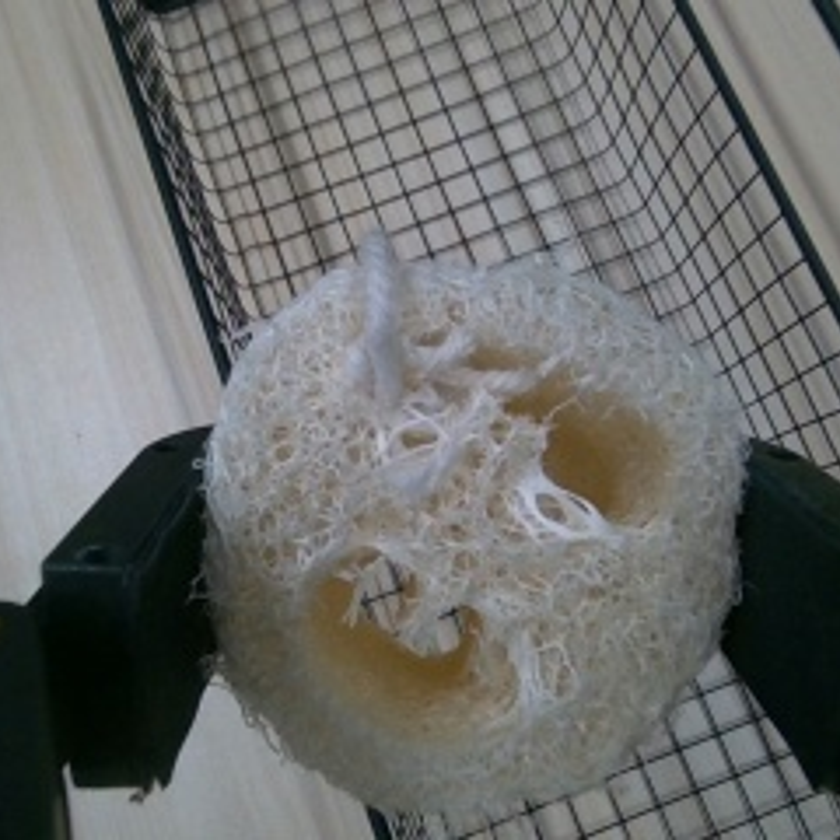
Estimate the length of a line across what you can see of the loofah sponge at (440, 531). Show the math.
Physical span ≈ 5.7 cm
Edge pixels: (208, 492), (733, 581)
Apparent span = √((733 - 208)² + (581 - 492)²) = 532 px
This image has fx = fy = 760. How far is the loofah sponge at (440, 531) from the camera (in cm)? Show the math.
Distance = focal length · physical span / apparent span = 760 · 5.7 / 532 = 8.1 cm
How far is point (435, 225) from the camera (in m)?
0.276
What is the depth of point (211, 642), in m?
0.084
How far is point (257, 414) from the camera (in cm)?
7.8
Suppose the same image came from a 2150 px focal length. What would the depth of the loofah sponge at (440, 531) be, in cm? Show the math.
Distance = focal length · physical span / apparent span = 2150 · 5.7 / 532 = 23.0 cm
